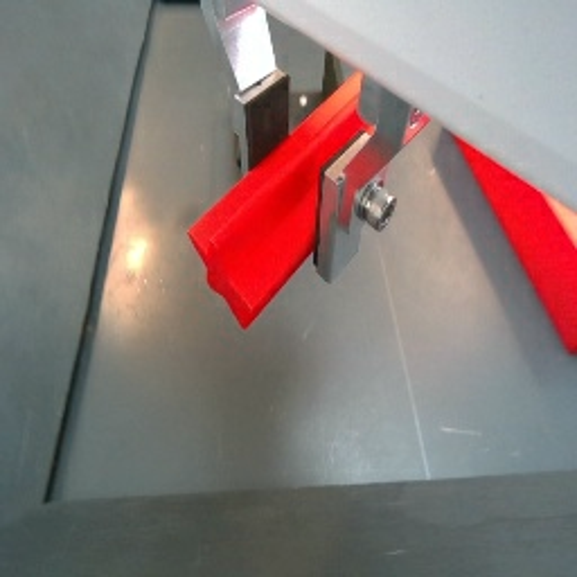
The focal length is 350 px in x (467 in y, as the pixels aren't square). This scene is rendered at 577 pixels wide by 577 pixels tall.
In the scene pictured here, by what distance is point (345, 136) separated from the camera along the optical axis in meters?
0.163

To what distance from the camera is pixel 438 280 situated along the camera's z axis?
30.9 centimetres

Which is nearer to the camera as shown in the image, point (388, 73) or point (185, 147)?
point (388, 73)

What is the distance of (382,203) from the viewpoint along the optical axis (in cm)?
11.8

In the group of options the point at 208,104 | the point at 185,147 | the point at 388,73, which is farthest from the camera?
the point at 208,104

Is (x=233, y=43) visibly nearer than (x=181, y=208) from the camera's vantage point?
Yes

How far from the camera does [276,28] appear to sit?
0.477 metres

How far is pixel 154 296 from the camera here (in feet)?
0.957

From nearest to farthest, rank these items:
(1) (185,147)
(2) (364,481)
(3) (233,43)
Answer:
(3) (233,43) → (2) (364,481) → (1) (185,147)

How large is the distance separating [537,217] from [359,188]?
264 millimetres

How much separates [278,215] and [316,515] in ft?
0.449

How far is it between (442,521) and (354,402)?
0.265ft

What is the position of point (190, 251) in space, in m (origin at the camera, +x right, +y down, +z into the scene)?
(-0.081, -0.025, 0.313)

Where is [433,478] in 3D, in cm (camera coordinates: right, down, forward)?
(10.3, 9.7, 23.8)

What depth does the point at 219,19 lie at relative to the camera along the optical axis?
12.1 centimetres

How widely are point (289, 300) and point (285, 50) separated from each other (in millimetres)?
288

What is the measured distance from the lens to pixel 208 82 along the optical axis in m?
0.420

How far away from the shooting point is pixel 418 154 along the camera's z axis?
37.9 centimetres

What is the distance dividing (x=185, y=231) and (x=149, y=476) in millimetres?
161

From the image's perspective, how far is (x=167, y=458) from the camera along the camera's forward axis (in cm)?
23.7

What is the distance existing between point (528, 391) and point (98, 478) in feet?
1.035

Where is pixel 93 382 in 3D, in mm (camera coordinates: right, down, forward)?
(-140, 52, 259)

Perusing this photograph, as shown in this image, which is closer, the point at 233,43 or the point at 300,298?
the point at 233,43
